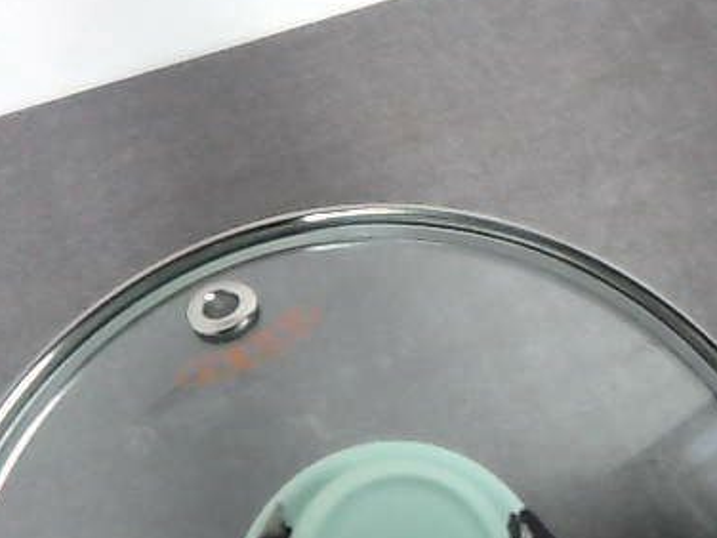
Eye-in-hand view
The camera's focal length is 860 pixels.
Could you check if pixel <401, 119> is closer to the camera than 45 inches? (yes/no)
Yes

Report the depth value at pixel <4, 65>. In inches, please.
~18.4 inches

How far is pixel <12, 363> to pixel <4, 65>? In inches, please.
~6.2 inches

How far off is pixel <12, 363> from whoever took this picture? In inches, please.
~16.5 inches

how far away is pixel <401, 119> from pixel <39, 113>
In inches, please.
~7.8 inches

Camera-to-pixel <271, 275> range? In inches, please.
~6.9 inches

